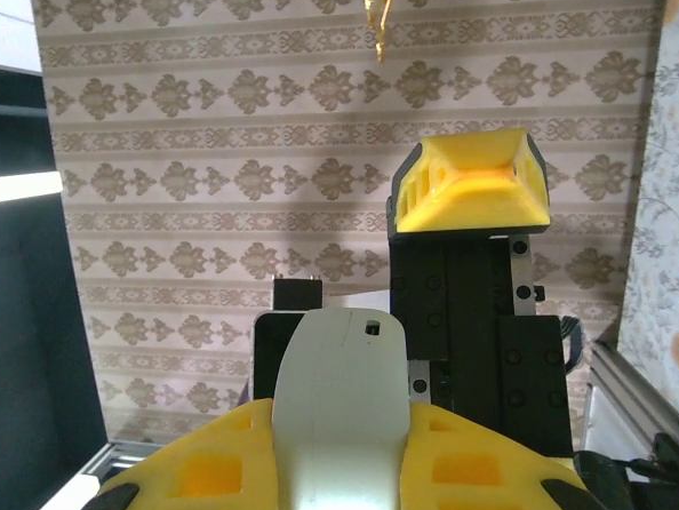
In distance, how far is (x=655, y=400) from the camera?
54.1cm

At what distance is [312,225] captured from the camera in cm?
76.0

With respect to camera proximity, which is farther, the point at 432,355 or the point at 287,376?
the point at 432,355

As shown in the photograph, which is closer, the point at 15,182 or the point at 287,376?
the point at 287,376

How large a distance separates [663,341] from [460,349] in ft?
1.585

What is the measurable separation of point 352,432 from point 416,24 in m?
0.702

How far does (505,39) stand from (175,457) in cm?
72.3

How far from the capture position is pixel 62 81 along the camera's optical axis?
0.761m

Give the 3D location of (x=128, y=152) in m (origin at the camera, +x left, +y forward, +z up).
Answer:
(0.370, 0.775, 0.179)

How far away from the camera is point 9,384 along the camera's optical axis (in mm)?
2784

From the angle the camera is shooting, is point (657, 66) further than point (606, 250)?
No

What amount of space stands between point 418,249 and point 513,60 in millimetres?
575

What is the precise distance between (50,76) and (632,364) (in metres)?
1.020

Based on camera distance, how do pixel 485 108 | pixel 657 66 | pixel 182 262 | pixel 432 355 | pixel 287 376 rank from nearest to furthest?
pixel 287 376 < pixel 432 355 < pixel 657 66 < pixel 485 108 < pixel 182 262

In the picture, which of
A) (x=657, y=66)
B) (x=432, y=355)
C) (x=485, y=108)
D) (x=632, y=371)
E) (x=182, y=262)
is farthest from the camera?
(x=182, y=262)

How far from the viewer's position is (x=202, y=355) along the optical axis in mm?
856

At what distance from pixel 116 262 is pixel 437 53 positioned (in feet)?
2.197

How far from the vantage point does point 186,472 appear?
71 mm

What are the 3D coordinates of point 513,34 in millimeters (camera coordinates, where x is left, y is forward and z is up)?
(-252, 645, 318)

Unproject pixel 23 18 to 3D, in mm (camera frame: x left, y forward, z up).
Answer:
(1453, 2021, 1085)

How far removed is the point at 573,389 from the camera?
2.466 feet

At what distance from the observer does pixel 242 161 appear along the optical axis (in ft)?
2.462

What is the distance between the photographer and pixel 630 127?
25.52 inches
